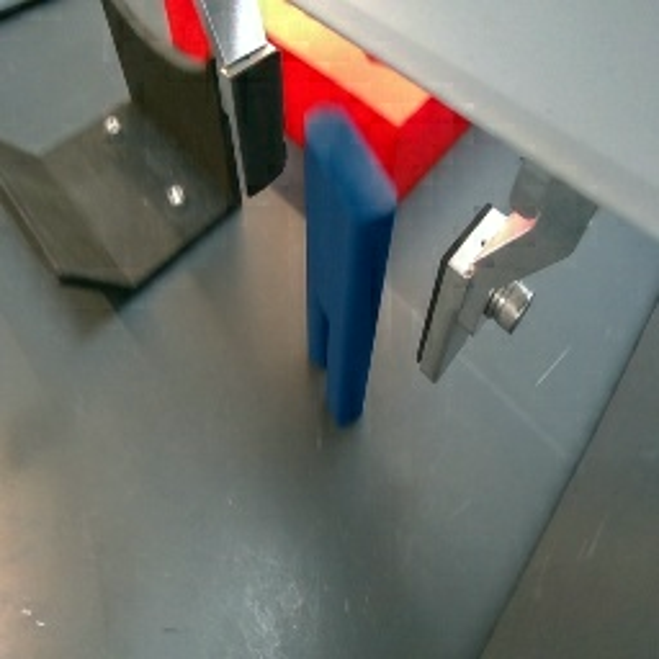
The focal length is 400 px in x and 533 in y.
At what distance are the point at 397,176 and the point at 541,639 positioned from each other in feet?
0.595

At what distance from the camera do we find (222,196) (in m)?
0.249

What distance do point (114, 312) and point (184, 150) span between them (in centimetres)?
9.7

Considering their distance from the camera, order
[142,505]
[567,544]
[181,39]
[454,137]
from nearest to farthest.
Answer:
[567,544]
[142,505]
[454,137]
[181,39]

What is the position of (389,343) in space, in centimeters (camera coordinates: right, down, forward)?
(3.6, 0.6, 21.2)

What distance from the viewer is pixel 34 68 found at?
321mm

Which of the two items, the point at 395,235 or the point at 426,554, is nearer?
the point at 426,554

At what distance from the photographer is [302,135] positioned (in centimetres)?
27.3

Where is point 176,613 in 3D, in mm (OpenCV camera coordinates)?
(-57, 84, 157)

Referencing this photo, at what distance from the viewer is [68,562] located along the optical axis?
0.165 meters

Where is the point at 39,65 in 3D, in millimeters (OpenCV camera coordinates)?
(-229, -161, 323)

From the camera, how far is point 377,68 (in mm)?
233

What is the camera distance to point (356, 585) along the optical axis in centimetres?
16.2

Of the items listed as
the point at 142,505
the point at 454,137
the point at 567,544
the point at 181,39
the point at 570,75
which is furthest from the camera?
the point at 181,39

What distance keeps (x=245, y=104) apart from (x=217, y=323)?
0.108 m

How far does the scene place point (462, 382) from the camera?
7.96 inches

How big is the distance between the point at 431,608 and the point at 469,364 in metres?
0.091

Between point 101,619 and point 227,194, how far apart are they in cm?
17.5

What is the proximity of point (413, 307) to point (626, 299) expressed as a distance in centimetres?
12.2

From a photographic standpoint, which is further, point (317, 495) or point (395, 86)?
point (395, 86)

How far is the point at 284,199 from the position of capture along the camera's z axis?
257mm

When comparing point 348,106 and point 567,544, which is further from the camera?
point 348,106

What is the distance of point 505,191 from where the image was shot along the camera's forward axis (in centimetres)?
26.3
